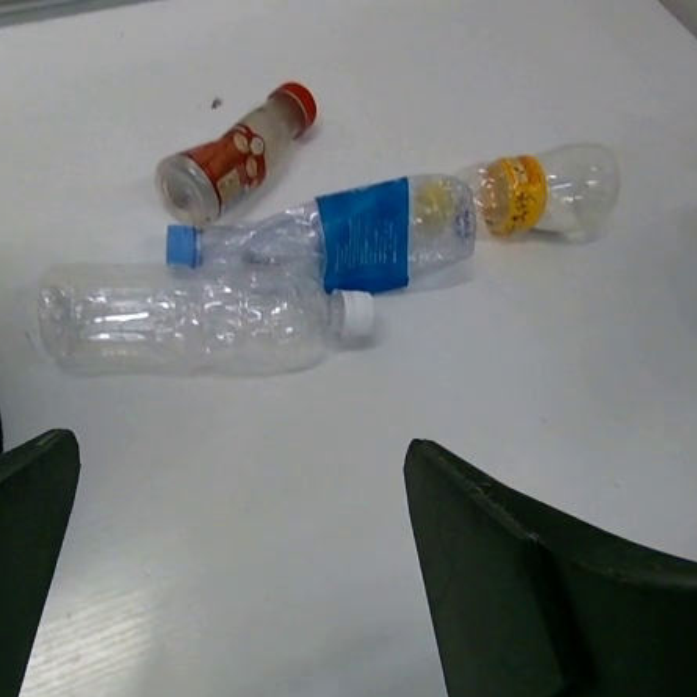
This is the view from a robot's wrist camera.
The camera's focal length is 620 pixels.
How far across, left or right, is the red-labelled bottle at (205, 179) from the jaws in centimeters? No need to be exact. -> left by 4
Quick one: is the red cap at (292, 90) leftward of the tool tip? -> no
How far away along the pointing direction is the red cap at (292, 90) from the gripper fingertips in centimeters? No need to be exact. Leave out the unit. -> 41
